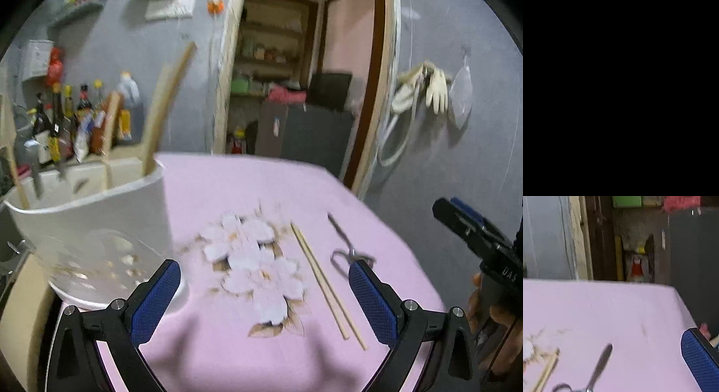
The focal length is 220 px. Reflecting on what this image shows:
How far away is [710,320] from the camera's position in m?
1.232

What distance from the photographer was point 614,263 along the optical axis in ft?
5.341

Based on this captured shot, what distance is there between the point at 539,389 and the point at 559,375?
1.33 inches

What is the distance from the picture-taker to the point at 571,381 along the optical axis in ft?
0.825

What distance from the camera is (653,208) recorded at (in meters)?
1.869

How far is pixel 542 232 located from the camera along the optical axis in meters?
0.744

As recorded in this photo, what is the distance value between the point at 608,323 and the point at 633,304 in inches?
3.17

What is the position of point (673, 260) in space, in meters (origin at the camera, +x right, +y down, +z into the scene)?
(0.278, -0.167, 1.105)

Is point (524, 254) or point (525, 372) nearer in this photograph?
point (525, 372)

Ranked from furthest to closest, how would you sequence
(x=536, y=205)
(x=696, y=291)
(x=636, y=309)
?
(x=696, y=291) → (x=536, y=205) → (x=636, y=309)

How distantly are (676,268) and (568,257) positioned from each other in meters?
0.594

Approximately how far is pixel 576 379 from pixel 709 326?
3.811 ft

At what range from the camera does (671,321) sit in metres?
0.369

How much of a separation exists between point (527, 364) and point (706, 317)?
3.763ft

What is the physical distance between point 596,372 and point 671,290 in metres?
0.297

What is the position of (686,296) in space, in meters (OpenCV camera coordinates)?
(0.368, 0.017, 1.183)

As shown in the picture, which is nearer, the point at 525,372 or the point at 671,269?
the point at 525,372

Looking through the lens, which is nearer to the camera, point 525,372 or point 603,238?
point 525,372

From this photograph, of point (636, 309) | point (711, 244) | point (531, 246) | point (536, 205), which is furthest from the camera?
point (711, 244)

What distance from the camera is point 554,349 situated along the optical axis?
0.312 meters

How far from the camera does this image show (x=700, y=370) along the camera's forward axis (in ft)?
0.303

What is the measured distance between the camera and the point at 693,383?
9.17 inches

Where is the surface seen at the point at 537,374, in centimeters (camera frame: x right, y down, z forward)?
(-10.6, 11.0, 25.8)
